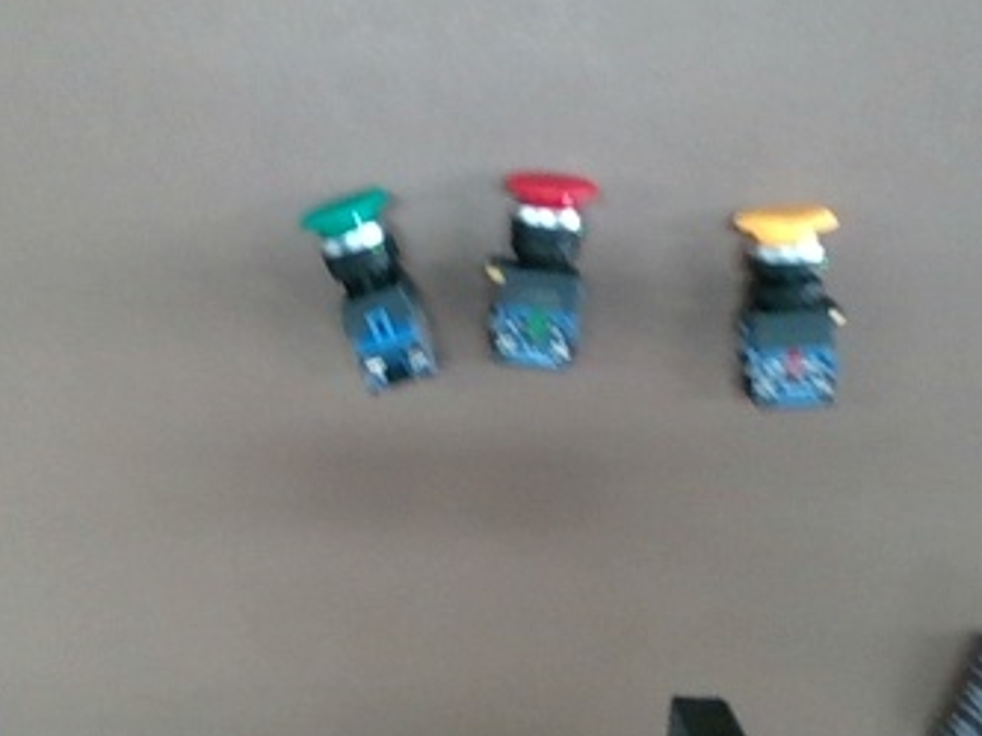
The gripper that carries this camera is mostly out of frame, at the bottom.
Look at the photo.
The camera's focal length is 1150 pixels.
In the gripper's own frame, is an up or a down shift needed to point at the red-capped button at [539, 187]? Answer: up
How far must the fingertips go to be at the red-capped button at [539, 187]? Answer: 323 mm
